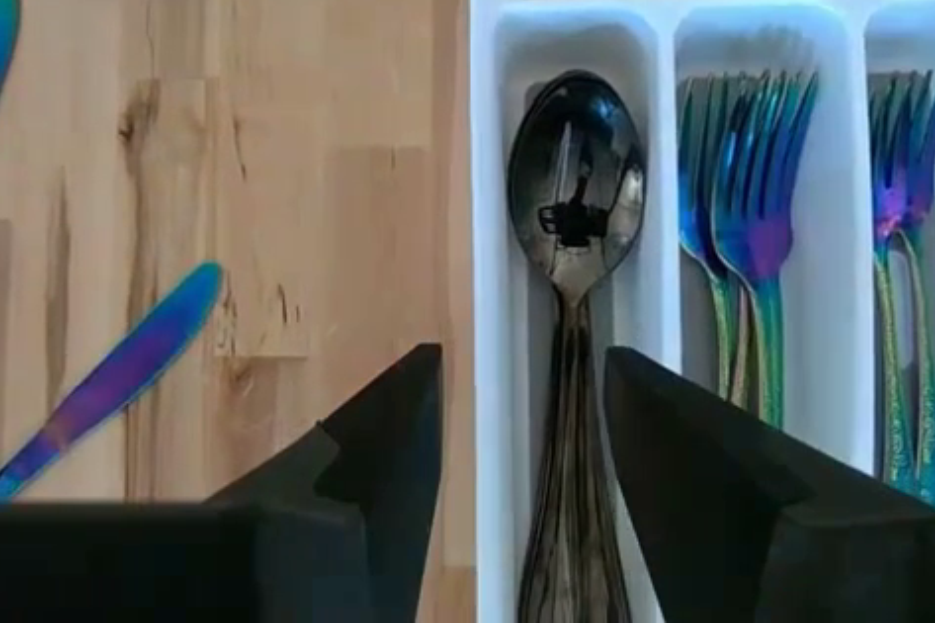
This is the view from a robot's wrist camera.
Seen from the wrist camera, the fork at column 762, row 141 sits off the gripper axis vertically, at 1.8 cm up.
The remaining forward travel before the fingers are even with the fork at column 762, row 141 is 13.1 cm.
Lining my fingers up with the fork at column 762, row 141 takes a sideways move of 9.3 cm to the right.
Straight-line range from the fingertips to the knife at column 139, row 358: 20.6 cm.
